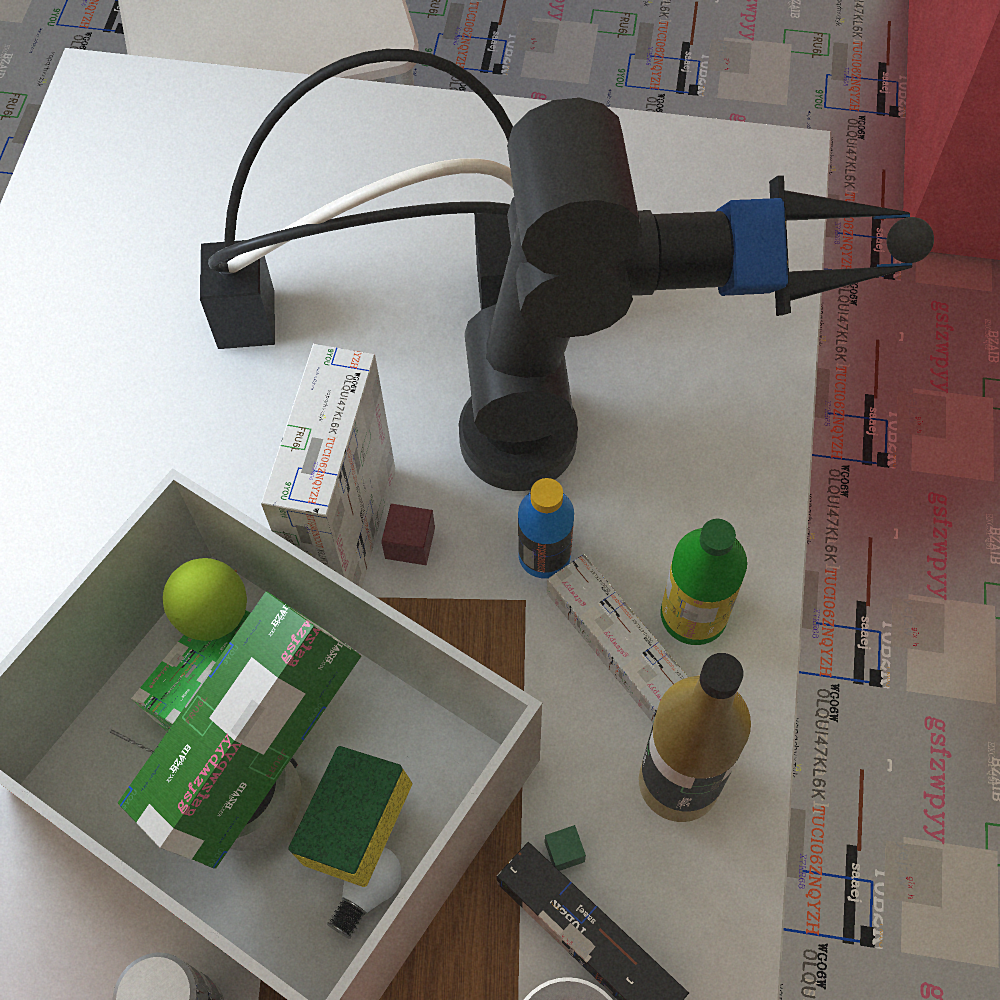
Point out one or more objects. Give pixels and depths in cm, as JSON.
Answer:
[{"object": "block", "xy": [408, 534], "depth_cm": 131.2}]

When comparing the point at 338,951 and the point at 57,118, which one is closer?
the point at 338,951

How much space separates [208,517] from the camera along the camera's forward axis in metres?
1.23

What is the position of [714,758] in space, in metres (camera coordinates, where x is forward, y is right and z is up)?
(1.051, 0.170, -0.204)

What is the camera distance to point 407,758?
4.103ft

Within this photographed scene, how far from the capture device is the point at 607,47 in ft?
8.74

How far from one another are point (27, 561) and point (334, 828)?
456mm

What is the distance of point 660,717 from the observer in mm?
1070

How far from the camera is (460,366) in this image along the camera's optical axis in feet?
4.76

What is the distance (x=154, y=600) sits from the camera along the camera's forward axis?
128.9cm

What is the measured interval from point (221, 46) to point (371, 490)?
1070 mm

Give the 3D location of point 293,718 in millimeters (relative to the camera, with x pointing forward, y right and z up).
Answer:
(1100, -171, -181)

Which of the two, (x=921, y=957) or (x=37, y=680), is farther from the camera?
(x=921, y=957)

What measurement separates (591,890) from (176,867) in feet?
1.24

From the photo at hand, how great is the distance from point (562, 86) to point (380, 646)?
169.6 centimetres

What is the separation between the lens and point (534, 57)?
2.65 m

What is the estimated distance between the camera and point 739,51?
2652 mm

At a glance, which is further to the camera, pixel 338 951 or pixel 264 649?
pixel 338 951
